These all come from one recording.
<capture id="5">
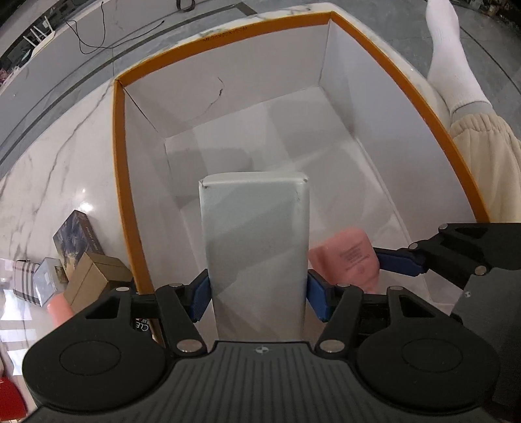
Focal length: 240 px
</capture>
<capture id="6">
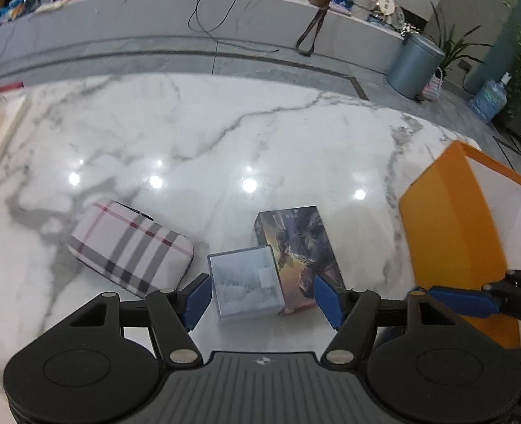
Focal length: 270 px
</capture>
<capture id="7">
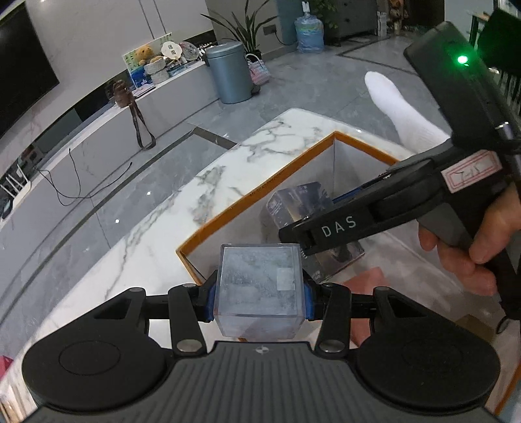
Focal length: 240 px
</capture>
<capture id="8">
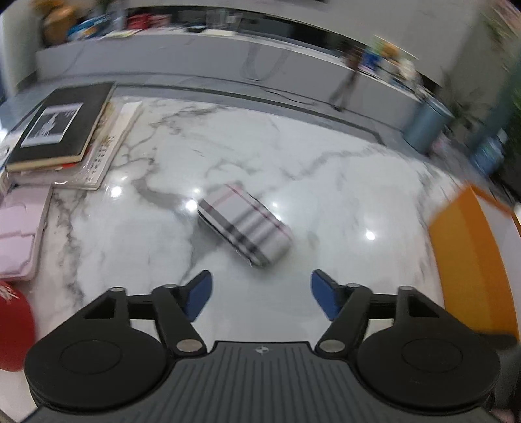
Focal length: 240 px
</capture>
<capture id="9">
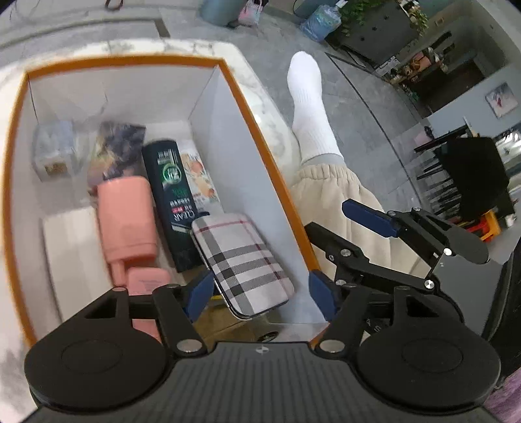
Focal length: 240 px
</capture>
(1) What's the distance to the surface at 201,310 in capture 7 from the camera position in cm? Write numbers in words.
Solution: Ten centimetres.
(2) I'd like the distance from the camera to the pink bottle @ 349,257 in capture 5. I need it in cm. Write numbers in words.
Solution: Sixteen centimetres.
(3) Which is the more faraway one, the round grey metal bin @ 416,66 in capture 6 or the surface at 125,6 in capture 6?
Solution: The round grey metal bin @ 416,66 in capture 6.
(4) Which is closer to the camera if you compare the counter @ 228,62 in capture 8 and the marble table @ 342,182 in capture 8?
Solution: The marble table.
